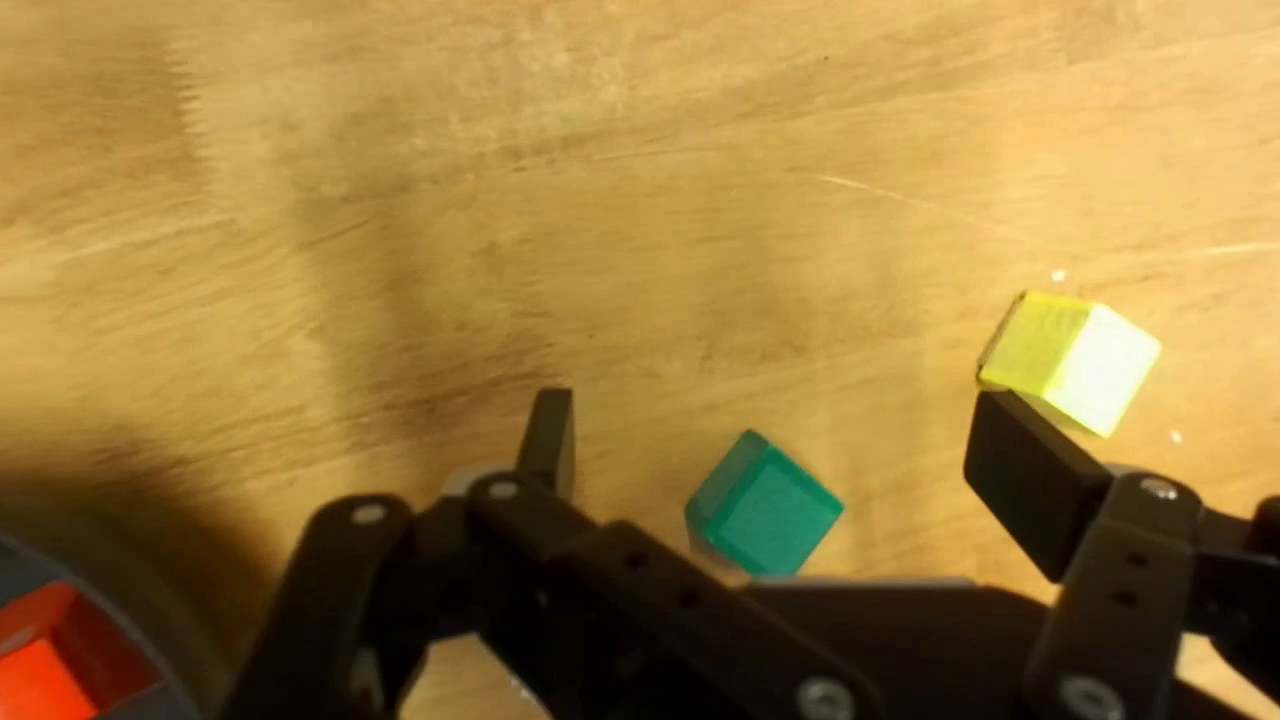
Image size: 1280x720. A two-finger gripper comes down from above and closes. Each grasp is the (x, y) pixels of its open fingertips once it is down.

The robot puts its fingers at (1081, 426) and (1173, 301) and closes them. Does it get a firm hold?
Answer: No

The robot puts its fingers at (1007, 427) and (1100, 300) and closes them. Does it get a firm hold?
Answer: Yes

